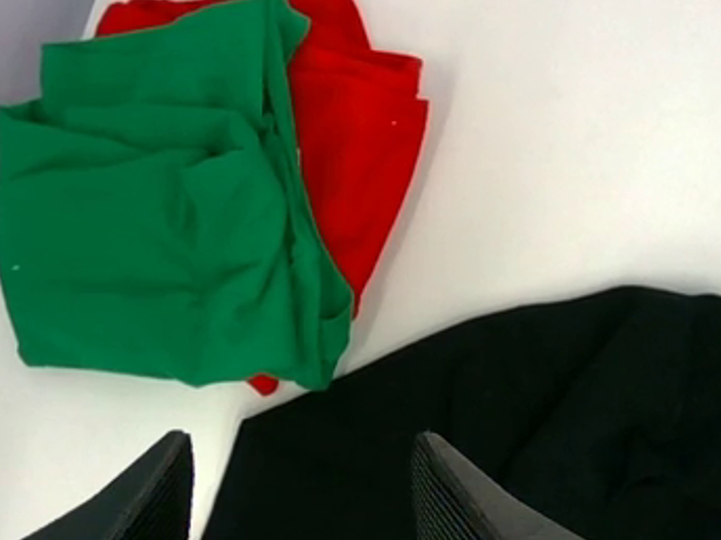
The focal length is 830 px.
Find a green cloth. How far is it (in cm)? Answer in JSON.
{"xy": [160, 252], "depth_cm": 48.8}
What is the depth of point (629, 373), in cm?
44.8
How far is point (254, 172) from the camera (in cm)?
43.1
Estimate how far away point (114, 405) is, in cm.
53.5
